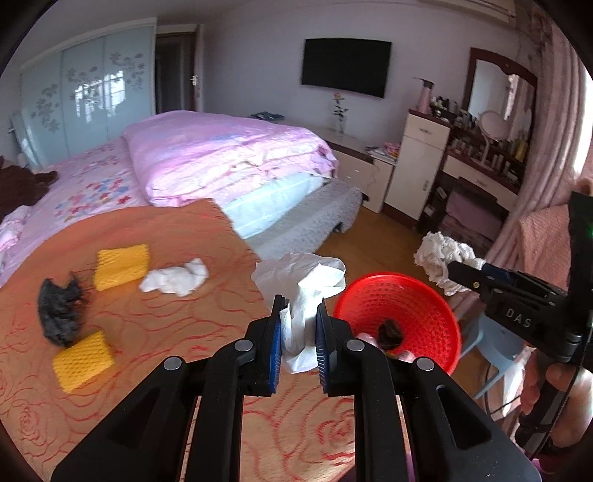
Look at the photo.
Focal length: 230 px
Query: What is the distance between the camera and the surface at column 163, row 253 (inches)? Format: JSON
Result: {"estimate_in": 10.9}
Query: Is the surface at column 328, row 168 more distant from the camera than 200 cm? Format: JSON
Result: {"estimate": false}
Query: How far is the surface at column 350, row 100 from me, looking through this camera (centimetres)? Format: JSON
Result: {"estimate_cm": 166.5}
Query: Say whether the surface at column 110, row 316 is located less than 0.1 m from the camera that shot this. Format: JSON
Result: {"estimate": false}
